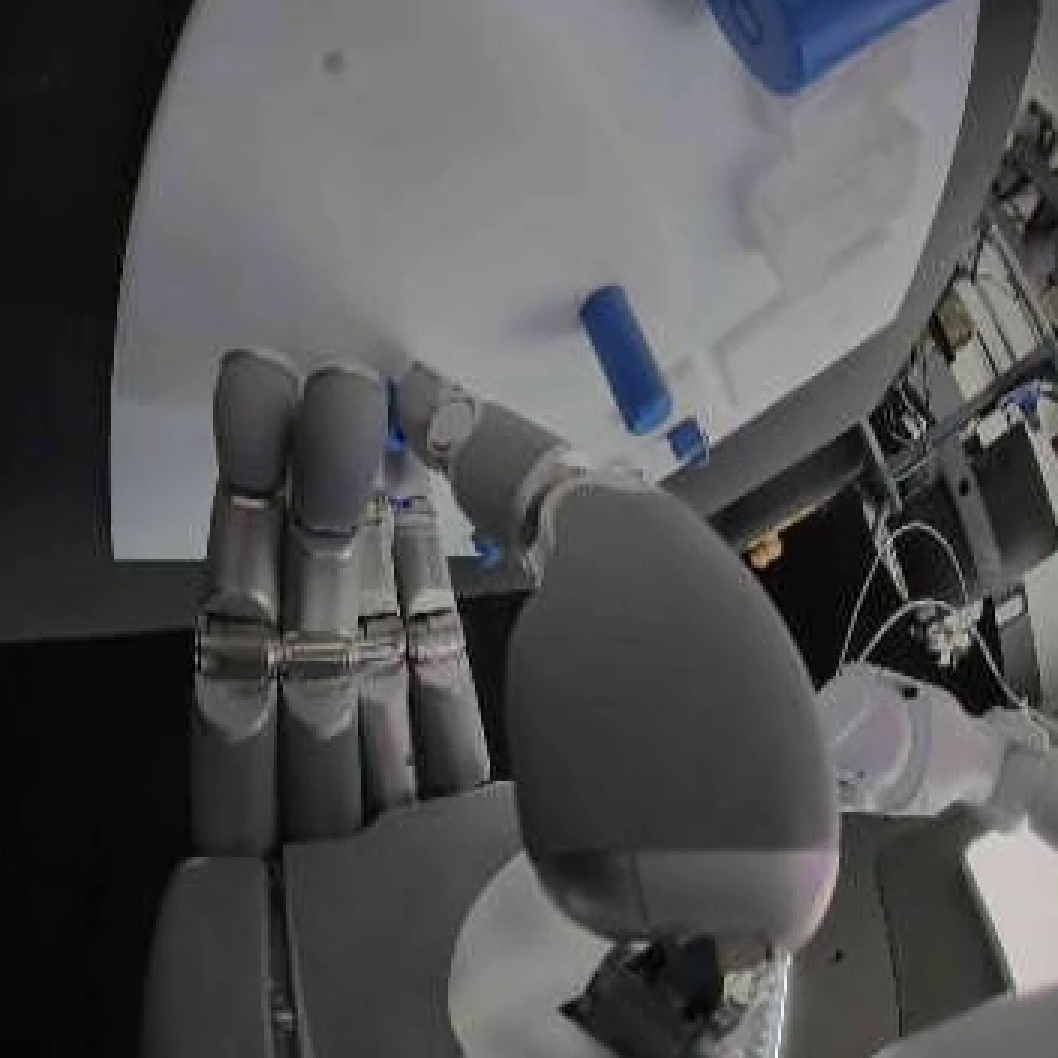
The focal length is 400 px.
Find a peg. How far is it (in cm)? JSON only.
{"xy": [626, 356], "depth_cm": 11.0}
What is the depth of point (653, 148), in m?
0.085
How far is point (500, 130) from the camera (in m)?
0.070
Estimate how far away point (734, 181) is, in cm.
9.8
